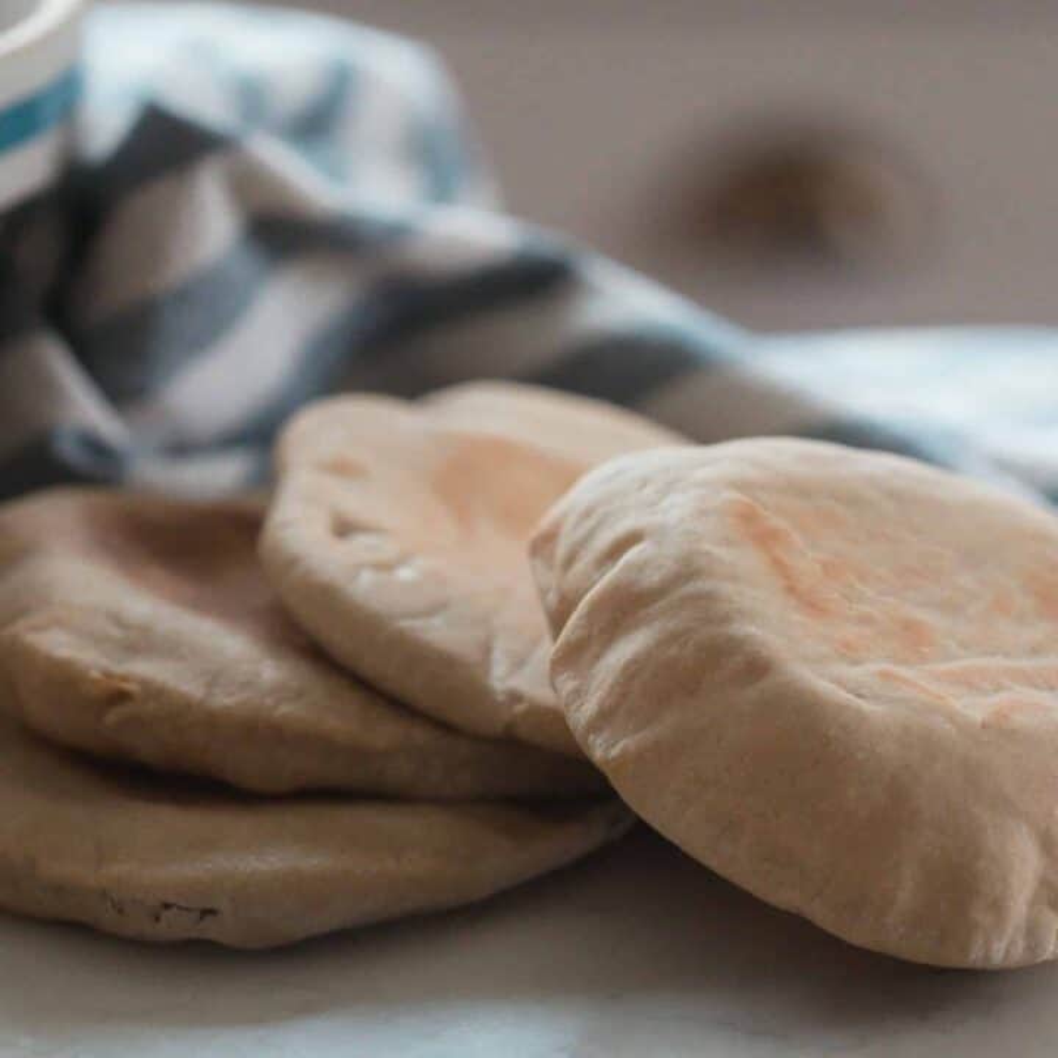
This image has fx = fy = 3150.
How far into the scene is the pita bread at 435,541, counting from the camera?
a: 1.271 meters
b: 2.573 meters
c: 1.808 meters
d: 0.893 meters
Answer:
d: 0.893 meters
